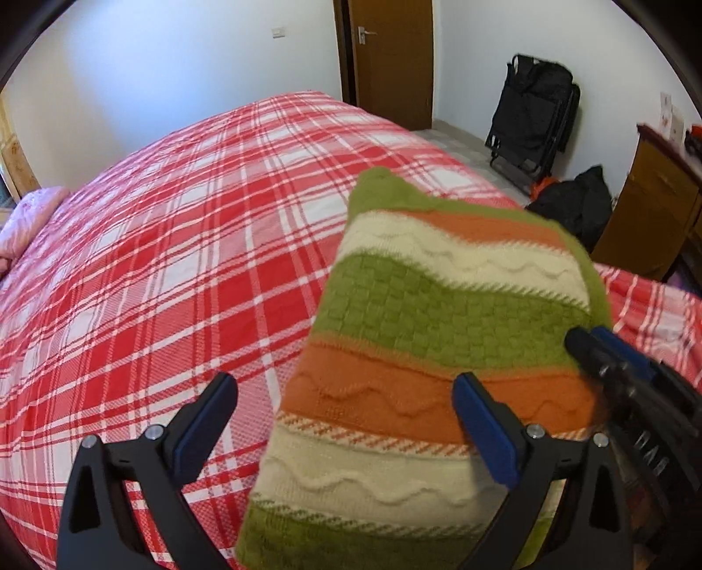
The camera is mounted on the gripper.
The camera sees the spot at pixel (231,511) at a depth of 105mm.
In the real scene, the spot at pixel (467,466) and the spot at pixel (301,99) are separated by 952mm, point to point.
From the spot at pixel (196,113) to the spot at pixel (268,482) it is 2154mm.
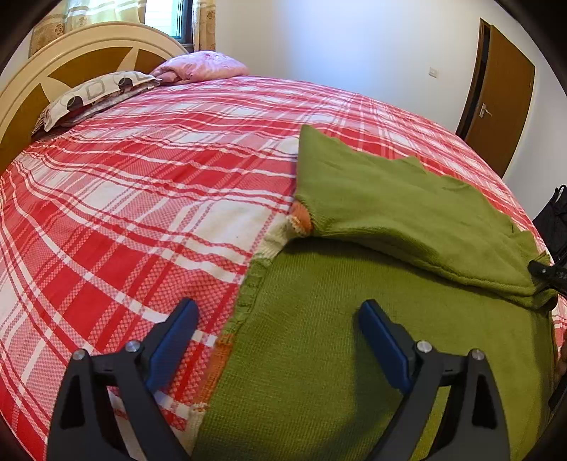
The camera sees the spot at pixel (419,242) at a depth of 125mm.
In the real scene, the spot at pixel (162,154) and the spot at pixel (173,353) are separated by 249mm, point to point.
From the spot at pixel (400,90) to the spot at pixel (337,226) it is 2174mm.
